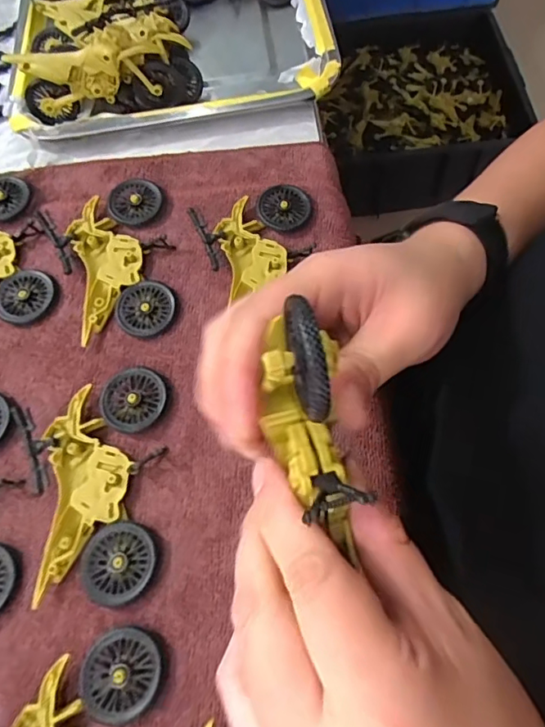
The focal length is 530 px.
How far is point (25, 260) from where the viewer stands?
0.381m

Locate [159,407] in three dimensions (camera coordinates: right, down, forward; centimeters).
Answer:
(-6.4, 2.2, 33.2)

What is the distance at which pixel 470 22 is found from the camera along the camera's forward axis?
1.090 meters

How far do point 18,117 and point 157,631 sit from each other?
36.0cm

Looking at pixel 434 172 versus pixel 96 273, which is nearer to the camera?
pixel 96 273

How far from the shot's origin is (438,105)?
1058 mm

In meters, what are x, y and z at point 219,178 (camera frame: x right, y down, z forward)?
(-0.039, -0.141, 0.385)

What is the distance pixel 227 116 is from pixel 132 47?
0.081m

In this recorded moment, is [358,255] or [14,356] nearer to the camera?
[358,255]

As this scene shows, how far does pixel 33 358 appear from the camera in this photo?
359 mm

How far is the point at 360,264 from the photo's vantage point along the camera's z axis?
20.5 cm

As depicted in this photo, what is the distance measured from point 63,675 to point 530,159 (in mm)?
368

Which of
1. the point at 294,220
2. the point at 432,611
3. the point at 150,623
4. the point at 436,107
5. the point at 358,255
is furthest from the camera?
the point at 436,107

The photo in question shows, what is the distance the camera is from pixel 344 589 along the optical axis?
15.7cm

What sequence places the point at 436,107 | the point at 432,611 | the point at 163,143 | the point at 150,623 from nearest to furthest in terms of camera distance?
the point at 432,611 < the point at 150,623 < the point at 163,143 < the point at 436,107

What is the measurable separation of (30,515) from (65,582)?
0.138 ft

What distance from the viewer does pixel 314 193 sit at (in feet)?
1.203

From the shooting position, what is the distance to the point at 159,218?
380mm

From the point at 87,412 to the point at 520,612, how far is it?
0.823ft

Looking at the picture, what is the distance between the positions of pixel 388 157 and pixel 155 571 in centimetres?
96.4

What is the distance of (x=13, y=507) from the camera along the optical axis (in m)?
0.333

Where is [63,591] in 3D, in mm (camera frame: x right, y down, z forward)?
(-105, 113, 316)

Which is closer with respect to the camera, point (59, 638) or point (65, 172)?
point (59, 638)
